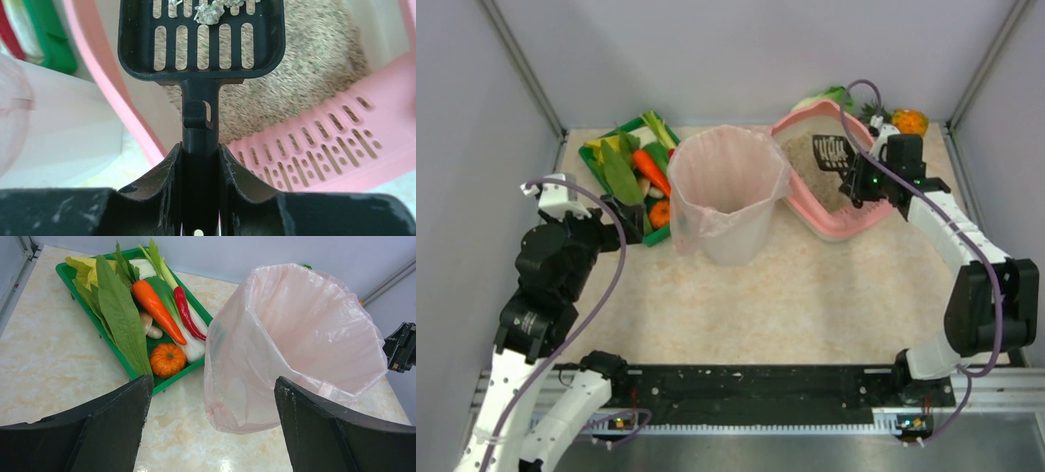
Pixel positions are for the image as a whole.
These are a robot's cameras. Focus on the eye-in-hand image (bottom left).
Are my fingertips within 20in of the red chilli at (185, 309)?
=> yes
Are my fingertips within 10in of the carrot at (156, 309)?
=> no
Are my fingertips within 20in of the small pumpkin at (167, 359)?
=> yes
